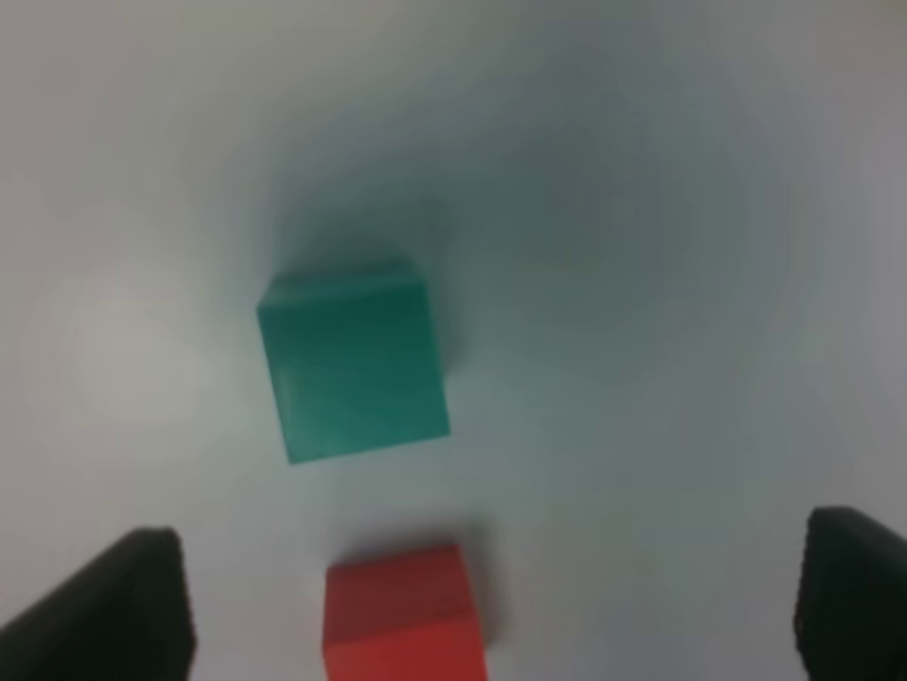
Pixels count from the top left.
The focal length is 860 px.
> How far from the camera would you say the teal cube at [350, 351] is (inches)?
That's 8.0 inches.
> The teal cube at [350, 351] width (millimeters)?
Approximately 39 millimeters.
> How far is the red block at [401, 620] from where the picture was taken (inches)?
Roughly 9.0 inches from the viewpoint.
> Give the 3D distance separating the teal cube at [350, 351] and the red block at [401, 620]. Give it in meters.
approx 0.076 meters
